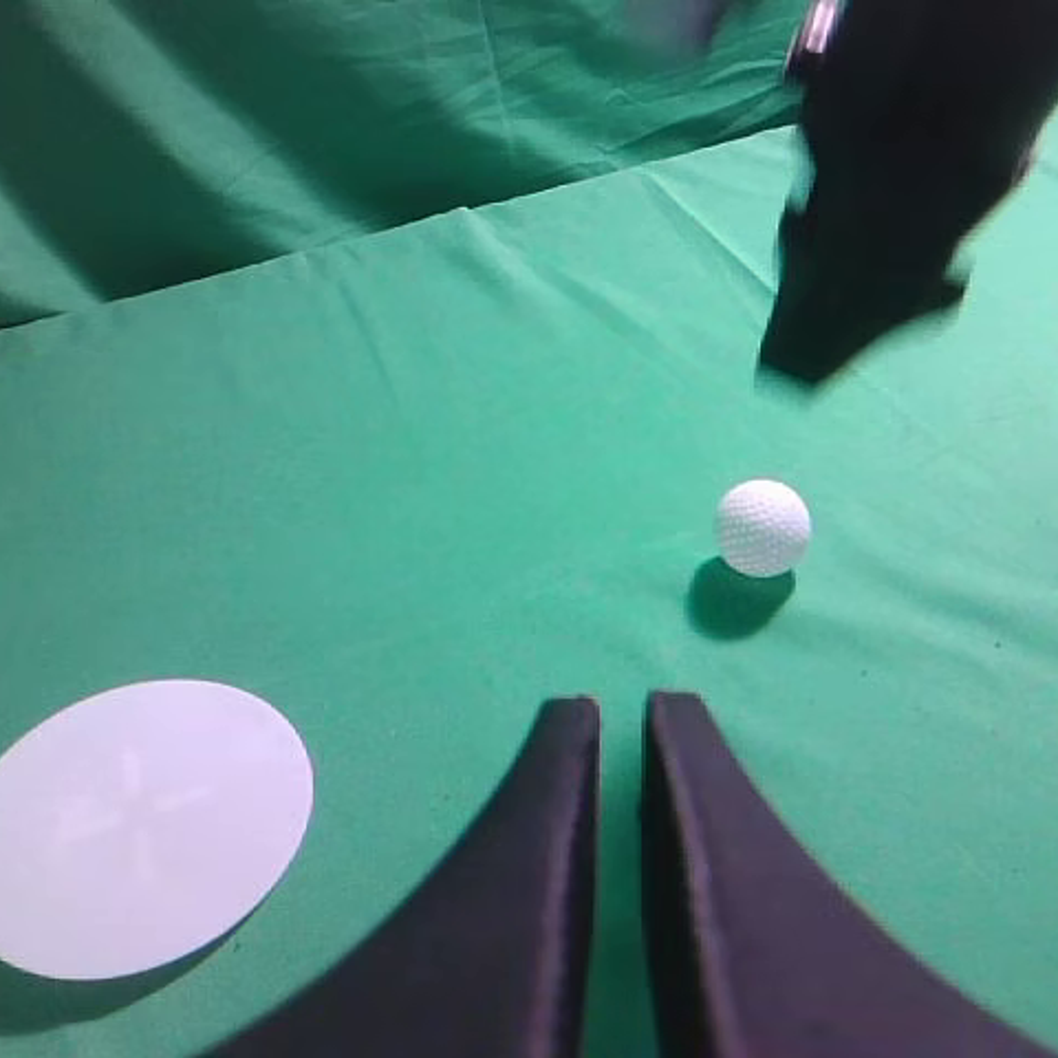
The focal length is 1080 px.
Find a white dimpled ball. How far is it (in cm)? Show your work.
Location: (765, 523)
Endpoints: (763, 479), (763, 576)
Apparent size = 576 - 479 = 97 px
Physical size ≈ 4.0 cm
Distance = focal length * physical size / apparent size = 1080 * 4.0 / 97 = 44.5 cm
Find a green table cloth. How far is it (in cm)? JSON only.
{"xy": [389, 483], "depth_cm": 52.7}
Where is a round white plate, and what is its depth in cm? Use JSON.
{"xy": [144, 816], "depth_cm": 38.6}
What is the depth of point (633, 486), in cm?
50.8
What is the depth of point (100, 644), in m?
0.464
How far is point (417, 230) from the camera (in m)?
0.726
